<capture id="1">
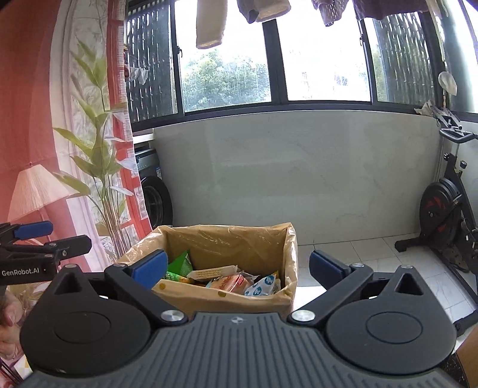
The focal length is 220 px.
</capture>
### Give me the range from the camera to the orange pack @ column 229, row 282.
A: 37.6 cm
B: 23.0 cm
A

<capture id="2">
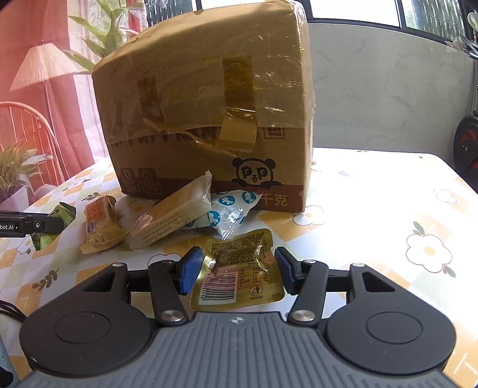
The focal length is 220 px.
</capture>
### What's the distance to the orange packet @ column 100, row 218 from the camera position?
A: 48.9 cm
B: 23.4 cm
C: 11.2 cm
B

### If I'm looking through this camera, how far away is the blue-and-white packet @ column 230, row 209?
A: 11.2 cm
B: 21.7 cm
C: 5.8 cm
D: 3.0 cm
B

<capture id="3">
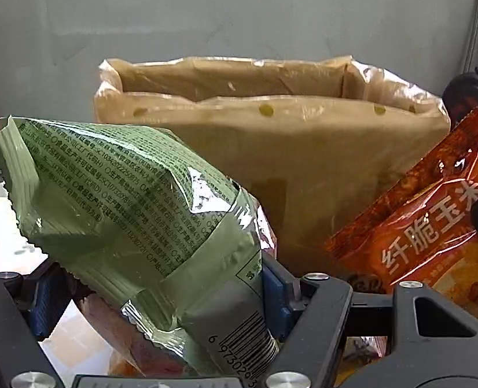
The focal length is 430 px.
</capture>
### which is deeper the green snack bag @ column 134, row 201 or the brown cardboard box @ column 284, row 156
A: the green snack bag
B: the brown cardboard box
B

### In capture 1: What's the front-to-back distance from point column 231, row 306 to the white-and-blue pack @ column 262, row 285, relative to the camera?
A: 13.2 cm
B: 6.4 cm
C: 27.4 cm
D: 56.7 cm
B

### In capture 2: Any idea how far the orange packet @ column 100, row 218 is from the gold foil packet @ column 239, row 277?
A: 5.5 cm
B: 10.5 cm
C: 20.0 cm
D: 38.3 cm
C

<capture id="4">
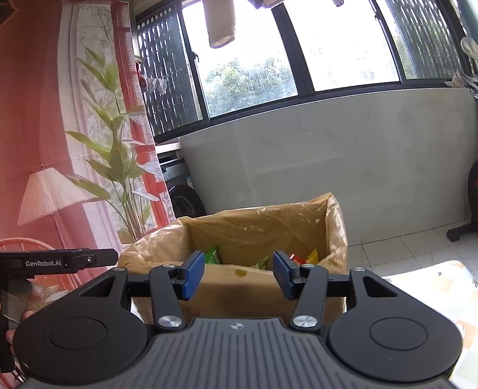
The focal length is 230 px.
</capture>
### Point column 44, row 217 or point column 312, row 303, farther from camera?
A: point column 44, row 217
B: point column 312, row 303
A

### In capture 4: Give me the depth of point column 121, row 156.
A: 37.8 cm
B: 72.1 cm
B

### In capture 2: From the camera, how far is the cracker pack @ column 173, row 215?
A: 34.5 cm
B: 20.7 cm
B

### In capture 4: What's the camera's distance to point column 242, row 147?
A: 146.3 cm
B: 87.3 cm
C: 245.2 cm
A

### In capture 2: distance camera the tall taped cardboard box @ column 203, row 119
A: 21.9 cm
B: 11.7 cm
A

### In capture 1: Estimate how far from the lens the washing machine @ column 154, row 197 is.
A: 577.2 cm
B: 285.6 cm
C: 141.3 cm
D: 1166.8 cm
C

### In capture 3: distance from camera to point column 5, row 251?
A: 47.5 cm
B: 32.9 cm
A

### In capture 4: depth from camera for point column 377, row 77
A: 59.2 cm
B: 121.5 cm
B

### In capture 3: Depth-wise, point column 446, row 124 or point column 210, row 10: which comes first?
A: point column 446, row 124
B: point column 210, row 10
A

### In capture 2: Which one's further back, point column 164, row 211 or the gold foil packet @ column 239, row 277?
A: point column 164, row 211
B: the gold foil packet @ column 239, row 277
A

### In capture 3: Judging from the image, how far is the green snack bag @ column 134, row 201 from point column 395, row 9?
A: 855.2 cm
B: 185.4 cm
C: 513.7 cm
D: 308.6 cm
B

